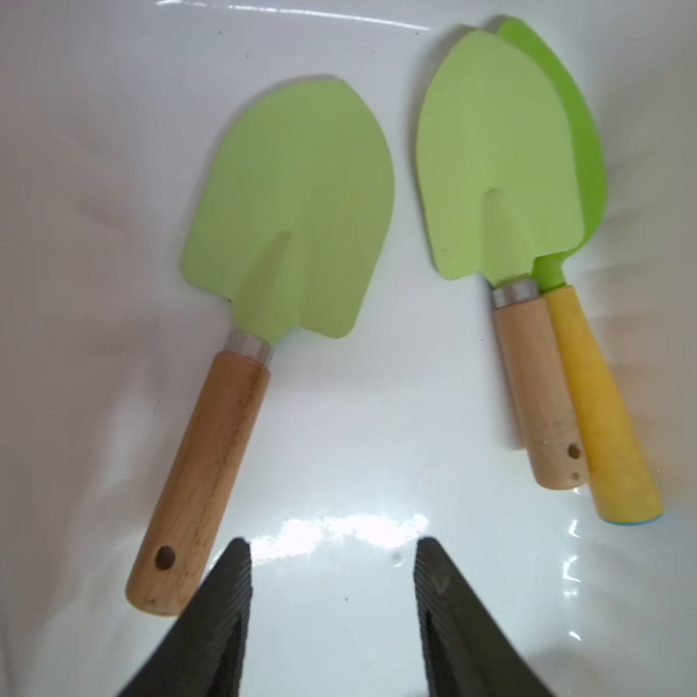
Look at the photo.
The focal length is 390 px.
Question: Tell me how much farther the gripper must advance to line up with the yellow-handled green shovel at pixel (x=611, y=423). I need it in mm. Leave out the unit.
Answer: 73

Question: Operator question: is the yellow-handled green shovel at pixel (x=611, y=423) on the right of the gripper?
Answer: Yes.

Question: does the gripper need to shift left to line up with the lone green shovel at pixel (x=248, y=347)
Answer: Yes.

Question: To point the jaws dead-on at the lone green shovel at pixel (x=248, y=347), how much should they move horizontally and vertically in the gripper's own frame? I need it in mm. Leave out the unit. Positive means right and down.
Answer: -30, -22

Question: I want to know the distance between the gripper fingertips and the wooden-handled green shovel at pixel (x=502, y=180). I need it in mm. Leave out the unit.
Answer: 164

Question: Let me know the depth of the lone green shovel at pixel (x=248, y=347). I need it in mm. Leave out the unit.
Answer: 144

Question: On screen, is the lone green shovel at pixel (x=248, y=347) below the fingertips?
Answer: No.

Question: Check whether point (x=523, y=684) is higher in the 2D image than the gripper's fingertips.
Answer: No.

